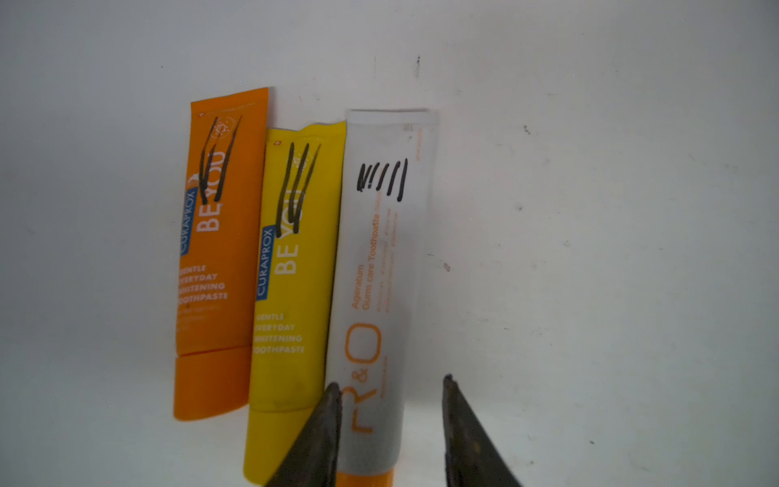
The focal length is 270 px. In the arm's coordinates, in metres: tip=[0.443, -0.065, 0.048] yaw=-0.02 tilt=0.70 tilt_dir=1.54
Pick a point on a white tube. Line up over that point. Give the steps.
White tube: pixel (379, 261)
Where the gripper would land: (388, 386)
Error right in the picture ≈ -0.004 m
Error up in the picture ≈ 0.047 m
Picture right, in the arm's axes = (cos(yaw), sin(yaw)) = (cos(-0.02), sin(-0.02)) = (1.000, -0.020)
Picture up, in the arm's axes = (-sin(yaw), cos(yaw)) = (0.020, 1.000)
Move = error right × picture right + error up × picture up = -0.004 × (1.000, -0.020) + 0.047 × (0.020, 1.000) = (-0.003, 0.047) m
New position = tip + move = (0.443, -0.065) + (-0.003, 0.047) = (0.440, -0.018) m
Length of the move = √((-0.003)² + 0.047²) = 0.047 m
Lined up already (within 0.02 m)? 0.047 ≥ 0.02, so no
